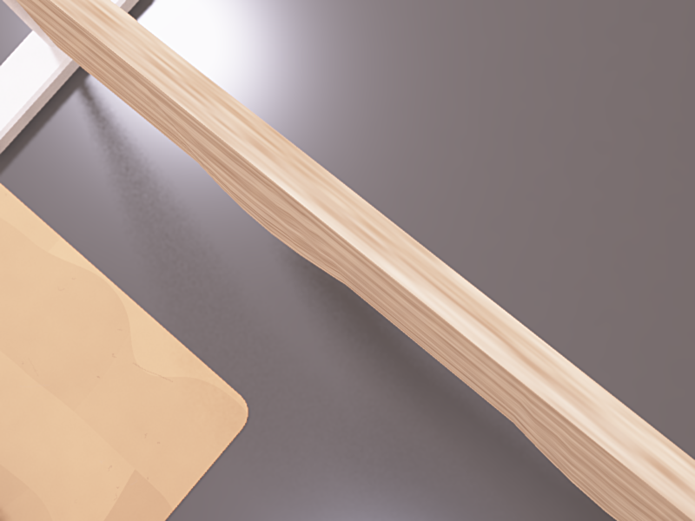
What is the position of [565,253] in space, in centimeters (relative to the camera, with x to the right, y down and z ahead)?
(9.7, -0.3, 53.5)

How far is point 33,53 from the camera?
0.613m

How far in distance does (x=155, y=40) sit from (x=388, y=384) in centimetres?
24.3

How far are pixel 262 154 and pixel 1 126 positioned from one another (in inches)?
12.88

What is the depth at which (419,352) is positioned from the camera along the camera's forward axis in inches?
21.15

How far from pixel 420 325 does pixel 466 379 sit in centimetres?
3.7

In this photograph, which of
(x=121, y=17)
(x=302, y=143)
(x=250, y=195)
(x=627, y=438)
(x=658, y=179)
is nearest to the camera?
(x=627, y=438)

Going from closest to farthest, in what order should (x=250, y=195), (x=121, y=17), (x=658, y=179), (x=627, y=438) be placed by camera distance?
(x=627, y=438) < (x=121, y=17) < (x=250, y=195) < (x=658, y=179)

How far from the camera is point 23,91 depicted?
0.607 m

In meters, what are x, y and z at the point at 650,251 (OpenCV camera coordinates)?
(0.133, -0.004, 0.527)

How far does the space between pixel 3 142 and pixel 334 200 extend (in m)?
0.348

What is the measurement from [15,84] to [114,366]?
0.518ft

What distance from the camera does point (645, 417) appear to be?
0.508 meters

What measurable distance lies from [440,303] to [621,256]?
254mm

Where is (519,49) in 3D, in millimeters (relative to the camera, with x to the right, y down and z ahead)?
(81, -100, 568)

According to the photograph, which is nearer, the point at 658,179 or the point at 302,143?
the point at 658,179

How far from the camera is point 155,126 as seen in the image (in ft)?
1.407

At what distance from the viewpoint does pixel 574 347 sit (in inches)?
20.57

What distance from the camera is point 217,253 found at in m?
0.572

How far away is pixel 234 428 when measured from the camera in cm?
54.5

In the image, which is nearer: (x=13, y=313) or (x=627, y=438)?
(x=627, y=438)

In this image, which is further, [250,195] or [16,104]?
[16,104]

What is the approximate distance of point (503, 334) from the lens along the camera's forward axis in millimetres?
289
